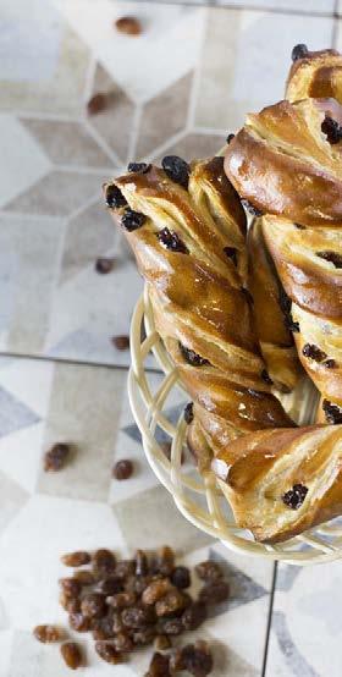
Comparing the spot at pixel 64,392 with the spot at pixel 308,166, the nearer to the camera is the spot at pixel 308,166.
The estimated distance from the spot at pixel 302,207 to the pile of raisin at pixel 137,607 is 22.8 cm.
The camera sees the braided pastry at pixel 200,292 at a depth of 72.9 cm.
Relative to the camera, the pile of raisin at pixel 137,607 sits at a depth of 81.6 cm.
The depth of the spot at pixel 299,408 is 79.3 cm.
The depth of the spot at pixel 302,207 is 71.0 cm.
